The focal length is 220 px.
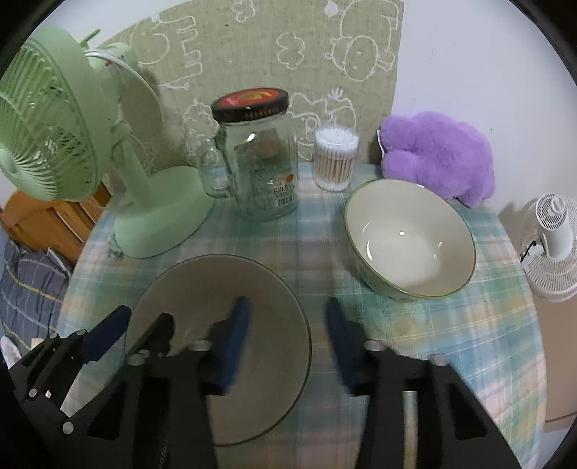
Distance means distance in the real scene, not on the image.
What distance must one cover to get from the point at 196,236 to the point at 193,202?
0.157 feet

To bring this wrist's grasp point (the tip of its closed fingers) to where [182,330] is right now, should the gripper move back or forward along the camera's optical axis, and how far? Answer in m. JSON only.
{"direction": "forward", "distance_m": 0.022}

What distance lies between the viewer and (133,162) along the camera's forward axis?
0.210 m

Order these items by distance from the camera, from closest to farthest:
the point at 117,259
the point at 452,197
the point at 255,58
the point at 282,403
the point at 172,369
the point at 172,369 < the point at 282,403 < the point at 255,58 < the point at 117,259 < the point at 452,197

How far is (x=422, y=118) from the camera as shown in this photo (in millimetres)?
231

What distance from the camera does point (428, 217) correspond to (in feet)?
0.616

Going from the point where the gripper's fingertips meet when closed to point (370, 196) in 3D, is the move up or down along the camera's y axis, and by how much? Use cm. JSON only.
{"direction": "up", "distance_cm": 8.3}

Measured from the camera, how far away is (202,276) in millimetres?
153

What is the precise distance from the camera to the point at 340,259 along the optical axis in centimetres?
22.6

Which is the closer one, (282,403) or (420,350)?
(282,403)

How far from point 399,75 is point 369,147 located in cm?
13.2

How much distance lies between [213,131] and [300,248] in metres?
0.226

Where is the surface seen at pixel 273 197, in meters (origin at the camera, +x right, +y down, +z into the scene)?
(-0.014, -0.051, 0.230)

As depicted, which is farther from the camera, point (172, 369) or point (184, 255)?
point (184, 255)

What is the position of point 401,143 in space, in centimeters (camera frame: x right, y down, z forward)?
(15.5, -14.0, 24.8)

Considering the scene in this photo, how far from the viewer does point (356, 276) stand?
214 mm

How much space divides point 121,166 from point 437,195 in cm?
35.2

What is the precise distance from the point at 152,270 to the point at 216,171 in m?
0.187

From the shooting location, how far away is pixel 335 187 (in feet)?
0.931

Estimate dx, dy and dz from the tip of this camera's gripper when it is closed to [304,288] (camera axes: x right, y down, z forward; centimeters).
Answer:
(1.6, 0.3, 8.1)

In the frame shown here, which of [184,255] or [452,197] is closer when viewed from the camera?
[184,255]

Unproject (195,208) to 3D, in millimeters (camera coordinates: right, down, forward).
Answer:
(-116, -49, 265)

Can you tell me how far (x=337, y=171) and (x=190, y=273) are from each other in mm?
208

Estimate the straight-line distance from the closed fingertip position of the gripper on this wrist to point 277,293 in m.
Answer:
0.013

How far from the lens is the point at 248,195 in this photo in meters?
0.225

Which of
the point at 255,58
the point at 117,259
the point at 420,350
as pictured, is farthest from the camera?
the point at 117,259

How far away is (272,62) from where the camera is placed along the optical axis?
213 mm
